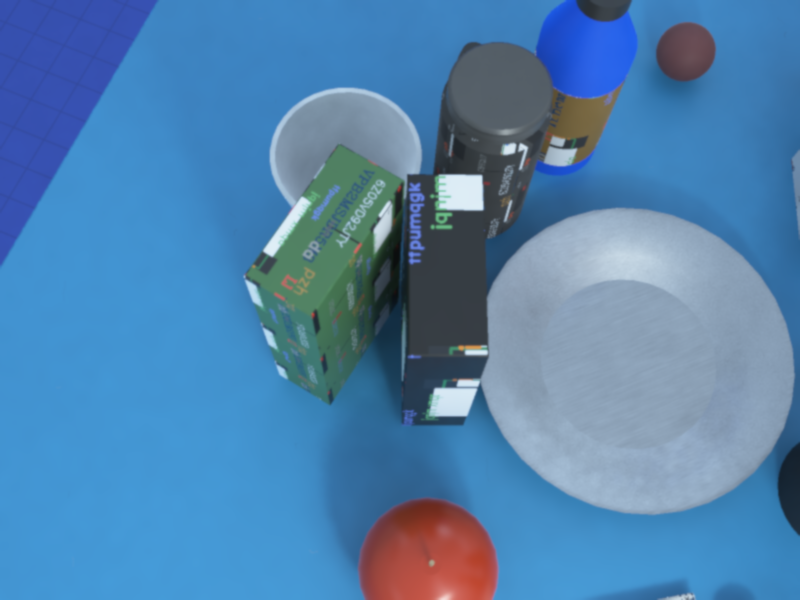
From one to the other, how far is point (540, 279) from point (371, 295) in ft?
0.45

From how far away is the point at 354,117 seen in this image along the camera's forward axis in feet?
2.11

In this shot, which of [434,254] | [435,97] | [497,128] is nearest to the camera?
[434,254]

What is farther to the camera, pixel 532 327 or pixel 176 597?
pixel 532 327

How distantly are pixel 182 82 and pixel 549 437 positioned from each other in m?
0.35

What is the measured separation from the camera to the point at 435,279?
498 mm

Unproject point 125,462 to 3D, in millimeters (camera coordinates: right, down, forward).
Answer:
(-168, 99, 626)

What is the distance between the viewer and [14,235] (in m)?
1.60

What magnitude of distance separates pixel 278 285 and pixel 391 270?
12.2cm

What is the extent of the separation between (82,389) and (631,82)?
424mm

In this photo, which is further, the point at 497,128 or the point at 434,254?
the point at 497,128

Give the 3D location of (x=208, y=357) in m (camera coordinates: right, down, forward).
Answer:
(-0.121, 0.036, 0.648)

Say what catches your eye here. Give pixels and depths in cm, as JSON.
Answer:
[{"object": "jar", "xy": [495, 125], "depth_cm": 53.9}]

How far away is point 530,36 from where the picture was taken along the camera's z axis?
72.9 centimetres

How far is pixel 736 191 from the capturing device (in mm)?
692

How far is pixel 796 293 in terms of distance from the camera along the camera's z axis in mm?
669

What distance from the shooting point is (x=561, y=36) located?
570 mm

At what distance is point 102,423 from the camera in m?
0.63
